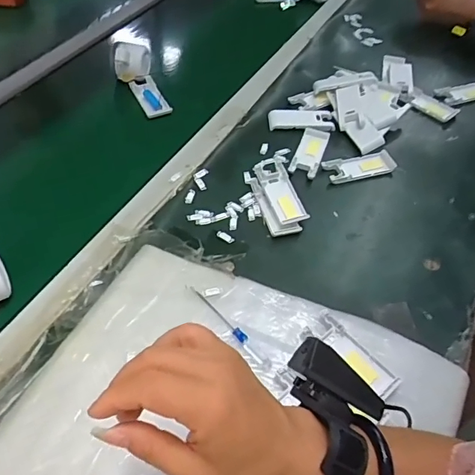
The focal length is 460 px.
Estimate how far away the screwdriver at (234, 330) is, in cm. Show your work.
Edges: (193, 287), (261, 365)
True size across the line of sight ≈ 11.1 cm
Size in pixels = √((261 − 193)² + (365 − 287)²) = 103 px
Distance from the camera = focal length × true size ÷ size in pixels = 460 × 11.1 ÷ 103 = 49.6 cm
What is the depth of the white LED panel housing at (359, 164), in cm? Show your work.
Edges: (329, 177), (396, 163)
True size across the line of sight ≈ 10.0 cm
Size in pixels = √((396 − 329)² + (177 − 163)²) = 68 px
Distance from the camera = focal length × true size ÷ size in pixels = 460 × 10.0 ÷ 68 = 67.6 cm
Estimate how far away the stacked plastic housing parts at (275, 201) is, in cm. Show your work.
Edges: (259, 162), (294, 232)
True size across the line of sight ≈ 10.9 cm
Size in pixels = √((294 − 259)² + (232 − 162)²) = 78 px
Distance from the camera = focal length × true size ÷ size in pixels = 460 × 10.9 ÷ 78 = 64.3 cm
